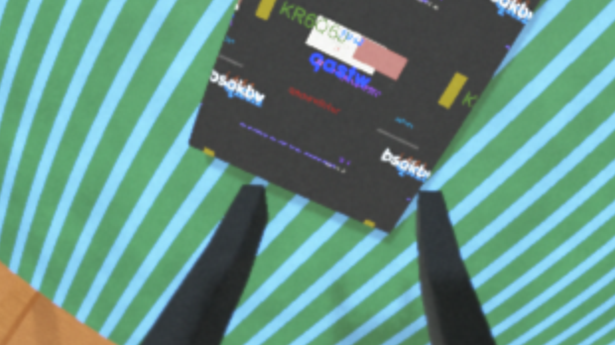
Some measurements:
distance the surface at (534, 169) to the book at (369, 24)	14.4 centimetres
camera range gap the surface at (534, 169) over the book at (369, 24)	5.3 centimetres
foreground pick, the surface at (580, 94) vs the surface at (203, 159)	the surface at (580, 94)
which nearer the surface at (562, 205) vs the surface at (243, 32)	the surface at (243, 32)
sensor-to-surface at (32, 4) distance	27.3 centimetres
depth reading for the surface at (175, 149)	31.1 centimetres
